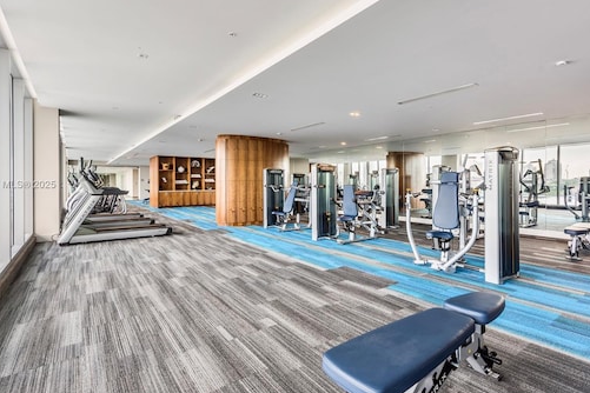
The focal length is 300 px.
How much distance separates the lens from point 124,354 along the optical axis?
88.4 inches

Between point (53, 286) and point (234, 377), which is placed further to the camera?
point (53, 286)

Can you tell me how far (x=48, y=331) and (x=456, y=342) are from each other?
3.16 metres

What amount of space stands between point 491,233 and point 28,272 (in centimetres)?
661

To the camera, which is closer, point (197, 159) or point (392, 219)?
point (392, 219)

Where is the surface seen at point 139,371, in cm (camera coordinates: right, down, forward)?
(-107, 120, 205)

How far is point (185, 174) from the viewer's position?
16.2 meters

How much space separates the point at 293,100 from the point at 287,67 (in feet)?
5.44

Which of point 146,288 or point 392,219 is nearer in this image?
point 146,288

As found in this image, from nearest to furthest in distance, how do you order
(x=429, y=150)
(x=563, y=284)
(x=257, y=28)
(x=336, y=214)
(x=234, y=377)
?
(x=234, y=377) < (x=257, y=28) < (x=563, y=284) < (x=336, y=214) < (x=429, y=150)

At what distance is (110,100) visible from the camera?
618cm

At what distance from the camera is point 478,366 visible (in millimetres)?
2105

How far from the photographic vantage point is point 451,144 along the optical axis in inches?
403

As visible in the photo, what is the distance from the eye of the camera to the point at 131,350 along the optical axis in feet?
7.59

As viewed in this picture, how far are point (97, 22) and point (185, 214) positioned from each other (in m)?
9.74

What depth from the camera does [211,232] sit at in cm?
807

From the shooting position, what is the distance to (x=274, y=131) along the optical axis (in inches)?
355

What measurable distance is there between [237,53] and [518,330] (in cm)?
440

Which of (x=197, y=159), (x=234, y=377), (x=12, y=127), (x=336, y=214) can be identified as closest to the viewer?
(x=234, y=377)

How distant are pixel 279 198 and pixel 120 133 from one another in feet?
20.5

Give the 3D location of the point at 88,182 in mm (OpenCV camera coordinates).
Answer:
(-4616, -315, 6447)

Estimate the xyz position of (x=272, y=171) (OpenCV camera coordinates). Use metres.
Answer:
(-0.75, -0.84, 9.53)

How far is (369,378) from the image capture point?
1.15 metres
